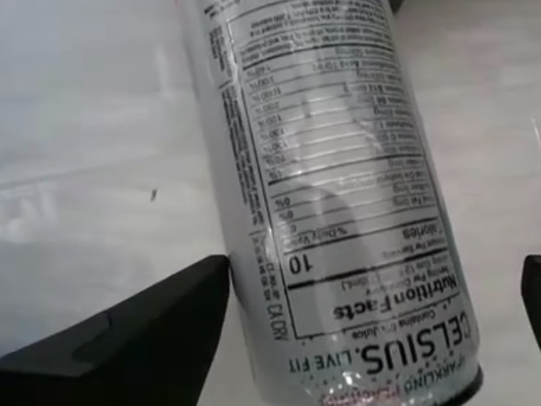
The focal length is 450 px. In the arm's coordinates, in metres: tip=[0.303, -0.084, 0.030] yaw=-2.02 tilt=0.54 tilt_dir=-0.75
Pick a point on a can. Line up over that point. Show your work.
Can: at (319, 149)
Going straight down, the gripper lands at: (372, 273)
Error right in the image ≈ -0.016 m
Error up in the image ≈ 0.026 m
Image right, in the arm's axes = (cos(yaw), sin(yaw)) = (cos(-2.02), sin(-2.02)) = (-0.434, -0.901)
Image up, in the arm's axes = (-sin(yaw), cos(yaw)) = (0.901, -0.434)
Move = error right × image right + error up × image up = -0.016 × (-0.434, -0.901) + 0.026 × (0.901, -0.434) = (0.030, 0.003) m
Goal = tip + move = (0.303, -0.084) + (0.030, 0.003) = (0.333, -0.081) m
Length of the move = √(0.030² + 0.003²) = 0.030 m
Already lined up (within 0.02 m)? 0.030 ≥ 0.02, so no
